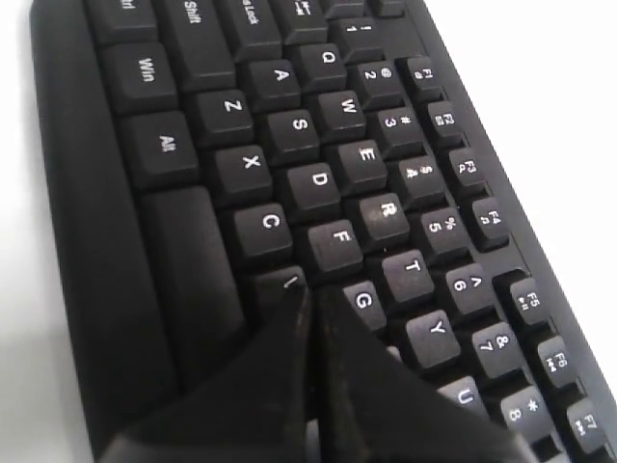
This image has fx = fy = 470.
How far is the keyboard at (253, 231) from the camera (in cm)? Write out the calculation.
Physical span ≈ 15.0 cm
Edge pixels: (55, 231), (532, 231)
Span in the image = 532 - 55 = 477 px
Depth = focal length * physical span / span in the image = 470 * 15.0 / 477 = 14.8 cm
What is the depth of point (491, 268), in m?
0.156
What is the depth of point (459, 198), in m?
0.161
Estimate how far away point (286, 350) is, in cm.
8.3
